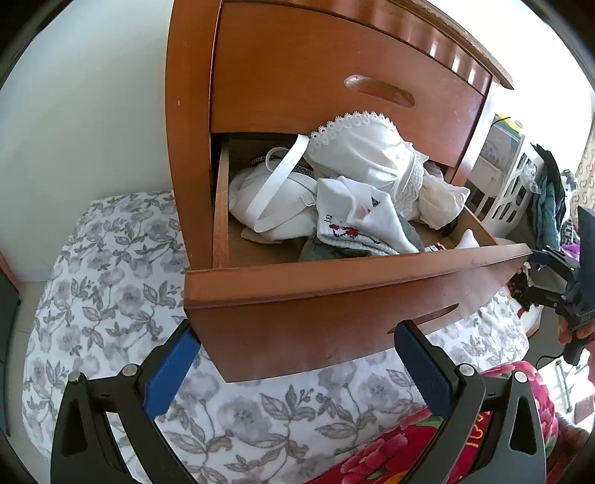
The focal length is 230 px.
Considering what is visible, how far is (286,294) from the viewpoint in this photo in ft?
0.306

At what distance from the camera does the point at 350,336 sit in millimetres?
146

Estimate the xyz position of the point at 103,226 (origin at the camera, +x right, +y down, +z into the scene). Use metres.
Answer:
(-0.519, -0.080, 0.444)

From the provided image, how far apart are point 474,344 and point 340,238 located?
1.601 feet

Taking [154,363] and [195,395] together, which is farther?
[195,395]

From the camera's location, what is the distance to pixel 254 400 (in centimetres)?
27.6

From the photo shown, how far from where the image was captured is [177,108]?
0.553 feet

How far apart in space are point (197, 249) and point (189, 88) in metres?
0.219

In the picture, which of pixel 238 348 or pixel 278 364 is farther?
pixel 278 364

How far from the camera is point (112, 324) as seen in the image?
0.295 metres

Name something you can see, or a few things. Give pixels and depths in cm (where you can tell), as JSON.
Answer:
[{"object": "open drawer", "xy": [335, 283], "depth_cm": 10.0}, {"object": "wide white strap", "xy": [275, 182], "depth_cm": 18.9}, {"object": "underwear", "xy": [357, 179]}]

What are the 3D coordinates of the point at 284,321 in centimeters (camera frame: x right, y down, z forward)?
(-0.6, 3.1, 10.6)

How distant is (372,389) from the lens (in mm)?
307

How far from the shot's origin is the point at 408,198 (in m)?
0.274

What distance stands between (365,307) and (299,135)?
0.199 meters

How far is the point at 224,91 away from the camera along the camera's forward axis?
17.4 centimetres

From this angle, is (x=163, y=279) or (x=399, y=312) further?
(x=163, y=279)

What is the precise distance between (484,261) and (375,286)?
0.120 meters
